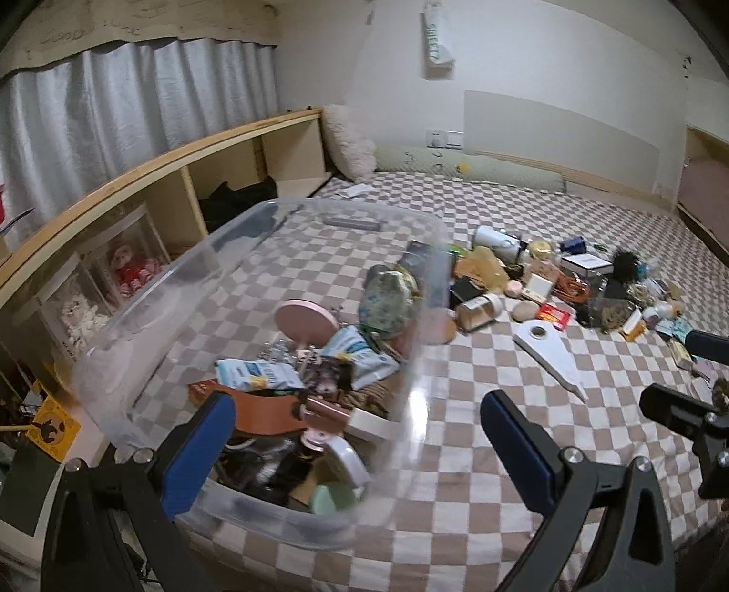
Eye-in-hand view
Query: How far off is point x=386, y=350 from whoever took this picture?
Result: 0.375 meters.
Query: Is the pink round disc @ x=306, y=317 at less than 0.7 meters from the camera? Write 1 for yes and 0 for no. It may not be in the frame, in which case answer unknown.
Result: 1
Query: is the wooden shelf @ x=167, y=174 closer than 0.7 meters to the camera
Write 1 for yes and 0 for no. It may not be in the frame, in which case answer unknown.
Result: 1
